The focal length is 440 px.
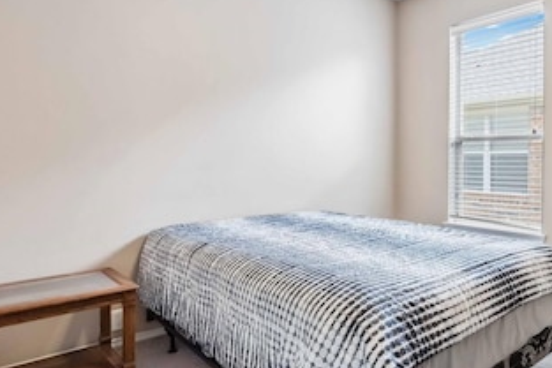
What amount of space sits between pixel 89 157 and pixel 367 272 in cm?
183

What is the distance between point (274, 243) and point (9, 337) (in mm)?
1420

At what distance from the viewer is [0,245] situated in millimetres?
2628

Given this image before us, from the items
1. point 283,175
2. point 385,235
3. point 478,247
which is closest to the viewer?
point 478,247

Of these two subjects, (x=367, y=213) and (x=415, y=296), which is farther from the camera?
(x=367, y=213)

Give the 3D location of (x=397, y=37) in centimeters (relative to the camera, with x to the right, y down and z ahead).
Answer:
(121, -143, 408)

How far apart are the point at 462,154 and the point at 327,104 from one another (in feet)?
4.11

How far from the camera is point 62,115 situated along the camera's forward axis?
8.99ft

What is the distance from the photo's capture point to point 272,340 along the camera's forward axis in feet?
5.53

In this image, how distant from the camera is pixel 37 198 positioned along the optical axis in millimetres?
2698

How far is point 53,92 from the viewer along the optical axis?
271 centimetres

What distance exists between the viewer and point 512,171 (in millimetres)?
3143

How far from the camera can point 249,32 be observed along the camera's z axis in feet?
10.9

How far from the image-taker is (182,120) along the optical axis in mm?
3100

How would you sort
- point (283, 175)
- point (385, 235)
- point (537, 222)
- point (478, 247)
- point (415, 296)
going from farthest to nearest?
point (283, 175)
point (537, 222)
point (385, 235)
point (478, 247)
point (415, 296)

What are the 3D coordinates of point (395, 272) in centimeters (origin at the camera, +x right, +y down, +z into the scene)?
(49, 35, 170)

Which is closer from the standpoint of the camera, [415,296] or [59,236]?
[415,296]

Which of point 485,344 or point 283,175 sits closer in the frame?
point 485,344

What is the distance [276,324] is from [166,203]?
159cm

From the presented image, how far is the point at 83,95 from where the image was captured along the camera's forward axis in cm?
279

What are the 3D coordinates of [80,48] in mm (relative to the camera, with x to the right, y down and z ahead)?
(-1036, -772, 2766)

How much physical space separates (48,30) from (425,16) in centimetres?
286

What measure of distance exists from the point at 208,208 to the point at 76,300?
1.12 metres
